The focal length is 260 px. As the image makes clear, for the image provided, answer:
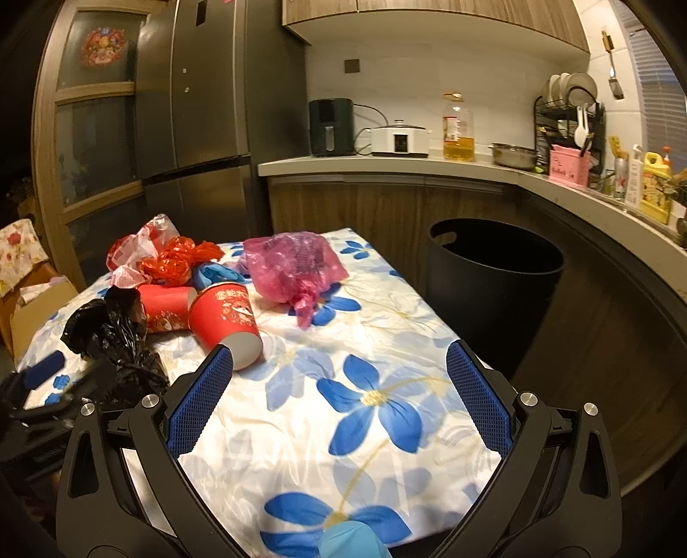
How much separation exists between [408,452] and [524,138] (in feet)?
5.215

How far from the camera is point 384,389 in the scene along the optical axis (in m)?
0.215

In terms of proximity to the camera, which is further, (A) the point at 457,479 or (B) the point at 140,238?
(B) the point at 140,238

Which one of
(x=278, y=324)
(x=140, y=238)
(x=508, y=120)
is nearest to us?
(x=278, y=324)

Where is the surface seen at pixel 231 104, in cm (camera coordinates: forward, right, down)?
(74.5, -39.3, -61.3)

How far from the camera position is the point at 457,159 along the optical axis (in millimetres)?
1047

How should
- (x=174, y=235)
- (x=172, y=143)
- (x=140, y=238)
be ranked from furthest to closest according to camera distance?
(x=172, y=143) > (x=174, y=235) > (x=140, y=238)

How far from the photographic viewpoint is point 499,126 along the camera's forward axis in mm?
1068

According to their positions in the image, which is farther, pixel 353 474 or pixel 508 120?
pixel 508 120

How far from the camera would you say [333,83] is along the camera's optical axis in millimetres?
1205

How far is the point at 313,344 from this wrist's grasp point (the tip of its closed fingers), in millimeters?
150

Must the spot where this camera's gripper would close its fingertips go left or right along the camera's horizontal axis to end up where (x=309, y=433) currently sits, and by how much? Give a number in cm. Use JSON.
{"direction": "left", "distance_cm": 2.6}

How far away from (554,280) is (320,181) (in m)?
0.854

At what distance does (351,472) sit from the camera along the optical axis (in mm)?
154

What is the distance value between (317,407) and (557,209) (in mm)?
706

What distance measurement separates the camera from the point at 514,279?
9.81 inches

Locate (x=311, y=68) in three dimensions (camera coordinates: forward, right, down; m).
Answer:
(1.182, -0.167, -1.207)

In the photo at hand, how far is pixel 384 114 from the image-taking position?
4.014 feet

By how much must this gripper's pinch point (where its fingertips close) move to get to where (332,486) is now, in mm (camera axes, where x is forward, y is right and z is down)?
(17, -6, 121)

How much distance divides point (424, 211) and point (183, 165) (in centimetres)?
100.4

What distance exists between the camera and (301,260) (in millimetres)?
305

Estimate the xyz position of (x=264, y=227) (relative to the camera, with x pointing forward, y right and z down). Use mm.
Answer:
(1062, -319, -194)

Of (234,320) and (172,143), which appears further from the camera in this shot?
(172,143)

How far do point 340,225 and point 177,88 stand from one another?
37.79 inches

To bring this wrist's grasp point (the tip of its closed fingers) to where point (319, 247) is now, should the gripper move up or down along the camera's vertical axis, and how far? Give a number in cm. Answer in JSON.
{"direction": "up", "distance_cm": 6.9}

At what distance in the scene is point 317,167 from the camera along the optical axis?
909 mm

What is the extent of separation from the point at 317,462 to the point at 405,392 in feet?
0.318
